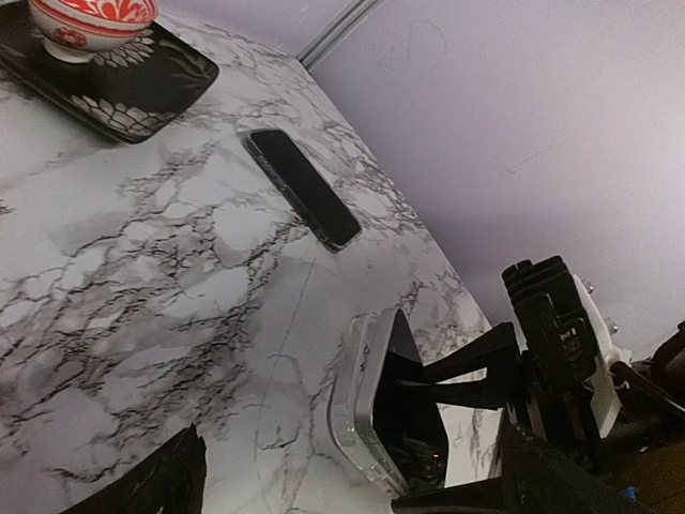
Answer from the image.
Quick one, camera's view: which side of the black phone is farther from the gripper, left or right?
left
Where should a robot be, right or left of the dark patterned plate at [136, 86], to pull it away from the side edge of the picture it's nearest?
right
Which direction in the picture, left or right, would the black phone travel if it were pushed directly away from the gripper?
left
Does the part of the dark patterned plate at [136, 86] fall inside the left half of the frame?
yes
